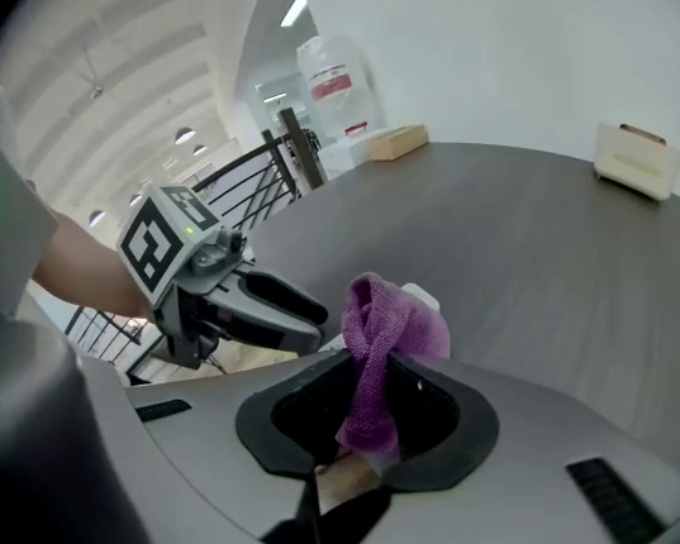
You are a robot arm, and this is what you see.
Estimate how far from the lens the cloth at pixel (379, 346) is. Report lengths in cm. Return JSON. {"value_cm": 9.9}
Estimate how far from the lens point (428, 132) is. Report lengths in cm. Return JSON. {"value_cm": 60.2}
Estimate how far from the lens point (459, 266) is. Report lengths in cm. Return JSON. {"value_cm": 21.3}
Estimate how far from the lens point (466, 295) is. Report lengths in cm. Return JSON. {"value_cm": 18.5}
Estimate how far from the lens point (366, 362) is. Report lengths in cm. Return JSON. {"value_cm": 9.9}
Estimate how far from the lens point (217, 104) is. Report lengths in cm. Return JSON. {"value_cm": 308.4}
